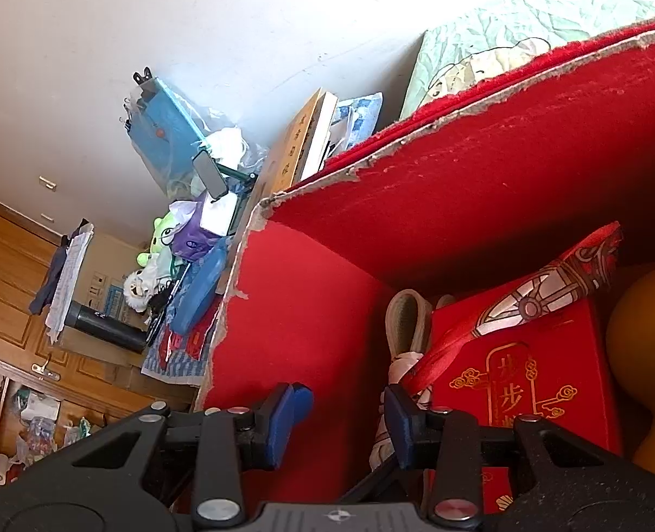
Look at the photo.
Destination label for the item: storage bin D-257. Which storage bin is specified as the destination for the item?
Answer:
D-257
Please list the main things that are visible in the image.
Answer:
Gripper, red box, red packet with gold designs, patterned red ribbon or fabric, books, plush toys, wooden door
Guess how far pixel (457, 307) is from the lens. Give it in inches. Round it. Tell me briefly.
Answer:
The distance between the lens and pixel (457, 307) is 8 in.
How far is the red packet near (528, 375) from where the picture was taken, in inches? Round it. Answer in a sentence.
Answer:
The image puts the red packet near (528, 375) at a depth of 6 in.
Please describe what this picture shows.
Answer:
A black gripper with blue-tipped fingers reaches into an open red box holding a red packet with gold designs and other items, in a cluttered room with a wooden door.
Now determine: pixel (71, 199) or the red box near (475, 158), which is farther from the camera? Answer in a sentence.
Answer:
Of the two, pixel (71, 199) and the red box near (475, 158), the farther is pixel (71, 199).
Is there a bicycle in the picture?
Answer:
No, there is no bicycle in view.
